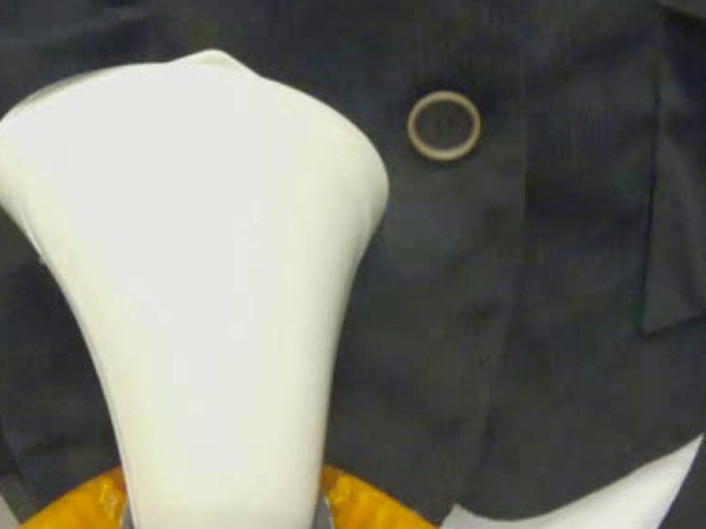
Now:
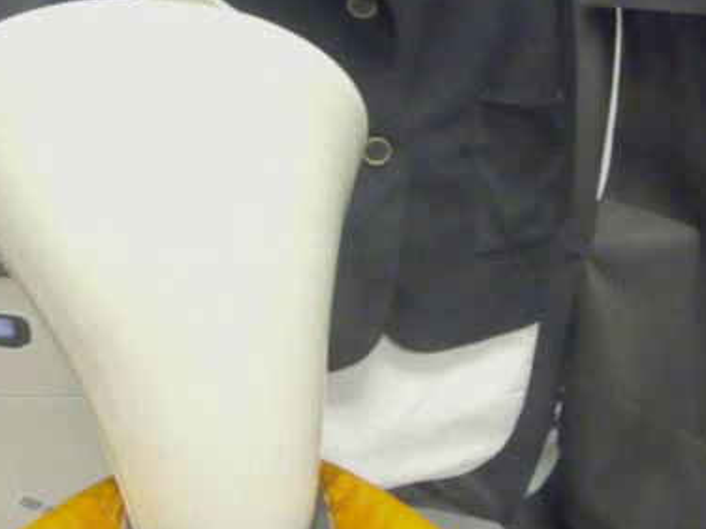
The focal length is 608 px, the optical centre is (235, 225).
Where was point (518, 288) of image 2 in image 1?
[703, 375]
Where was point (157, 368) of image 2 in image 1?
moved
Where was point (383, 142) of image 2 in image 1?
[462, 105]
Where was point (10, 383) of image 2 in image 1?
out of view
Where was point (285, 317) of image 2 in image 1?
moved
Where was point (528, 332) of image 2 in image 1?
[685, 451]
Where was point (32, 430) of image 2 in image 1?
out of view
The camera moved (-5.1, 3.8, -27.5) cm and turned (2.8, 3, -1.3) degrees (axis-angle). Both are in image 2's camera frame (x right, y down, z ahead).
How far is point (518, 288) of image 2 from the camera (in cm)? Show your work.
In image 1: (703, 375)
Lens distortion: too large to triangulate
Estimated depth ≈ 49.2 cm
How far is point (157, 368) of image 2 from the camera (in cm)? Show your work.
In image 1: it moved, so can't triangulate
Estimated depth ≈ 11.5 cm
